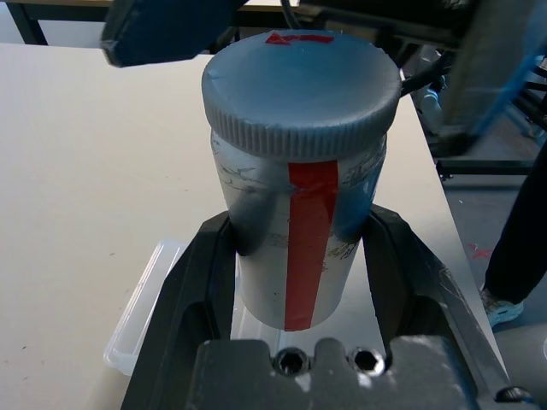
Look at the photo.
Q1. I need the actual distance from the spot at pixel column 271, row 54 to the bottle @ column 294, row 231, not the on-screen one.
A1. about 1.8 in

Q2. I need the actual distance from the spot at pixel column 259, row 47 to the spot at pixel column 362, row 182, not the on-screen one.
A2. about 1.8 in

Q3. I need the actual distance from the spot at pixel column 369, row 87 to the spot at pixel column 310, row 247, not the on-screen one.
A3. about 1.8 in

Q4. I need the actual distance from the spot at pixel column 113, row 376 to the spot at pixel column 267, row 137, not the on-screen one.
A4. about 8.5 in

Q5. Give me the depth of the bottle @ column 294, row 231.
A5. about 3.6 in

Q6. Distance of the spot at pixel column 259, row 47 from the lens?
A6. about 3.5 in

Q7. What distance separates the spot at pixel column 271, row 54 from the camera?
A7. about 3.4 in

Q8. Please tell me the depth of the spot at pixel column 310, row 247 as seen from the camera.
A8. about 3.8 in

